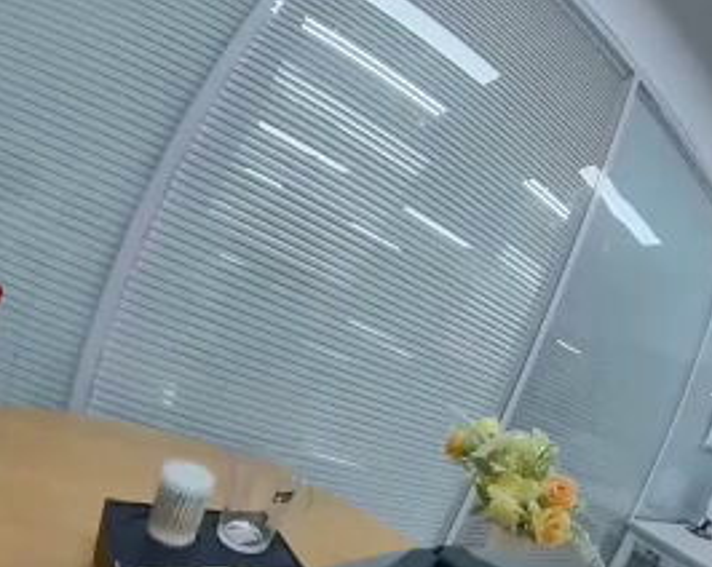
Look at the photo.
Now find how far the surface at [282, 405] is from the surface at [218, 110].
Roughly 0.68 m

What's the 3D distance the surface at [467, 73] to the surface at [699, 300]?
Roughly 1.51 m

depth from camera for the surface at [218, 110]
Roughly 0.86 m

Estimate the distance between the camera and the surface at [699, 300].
Roughly 1.48 m

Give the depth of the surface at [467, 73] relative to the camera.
Roughly 1.04 m

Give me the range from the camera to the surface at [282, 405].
Roughly 0.94 m

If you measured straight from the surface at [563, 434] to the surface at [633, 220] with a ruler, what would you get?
Roughly 0.84 m

